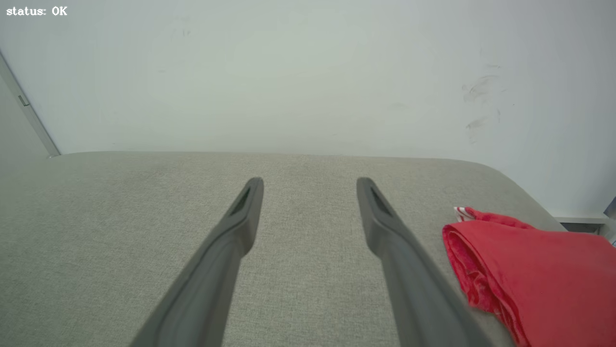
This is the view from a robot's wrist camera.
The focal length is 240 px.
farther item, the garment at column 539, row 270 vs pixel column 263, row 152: Pixel column 263, row 152
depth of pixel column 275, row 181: 42 cm
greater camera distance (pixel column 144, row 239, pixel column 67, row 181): Pixel column 67, row 181
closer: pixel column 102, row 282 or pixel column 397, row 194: Pixel column 102, row 282
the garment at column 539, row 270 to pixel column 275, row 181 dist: 36 cm
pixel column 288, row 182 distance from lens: 42 cm
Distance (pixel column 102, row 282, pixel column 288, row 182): 28 cm
